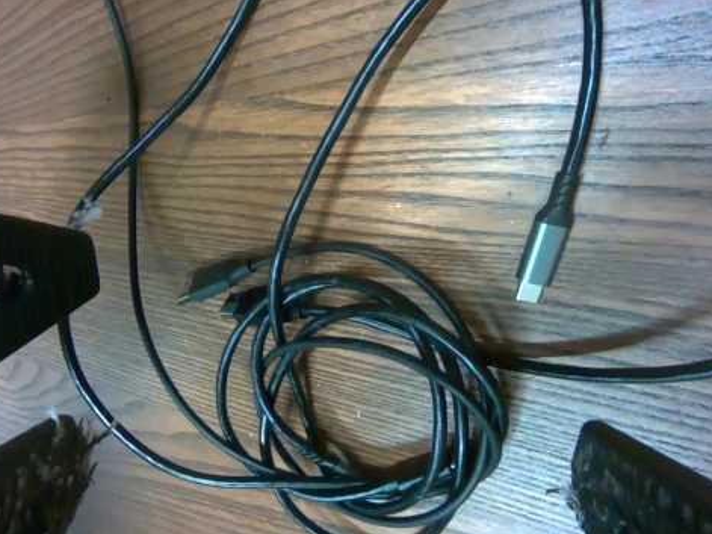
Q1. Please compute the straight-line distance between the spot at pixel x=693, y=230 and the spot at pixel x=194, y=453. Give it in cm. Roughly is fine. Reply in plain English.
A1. Straight-line distance, the spot at pixel x=693, y=230 to the spot at pixel x=194, y=453: 26 centimetres.

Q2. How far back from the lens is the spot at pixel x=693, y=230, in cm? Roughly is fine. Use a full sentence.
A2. Measured from the camera, the spot at pixel x=693, y=230 is 14 centimetres away.

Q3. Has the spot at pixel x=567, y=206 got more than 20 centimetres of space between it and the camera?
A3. no

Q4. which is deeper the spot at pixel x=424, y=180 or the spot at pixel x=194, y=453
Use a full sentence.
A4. Given the spot at pixel x=424, y=180 and the spot at pixel x=194, y=453, the farther one from the lens is the spot at pixel x=194, y=453.

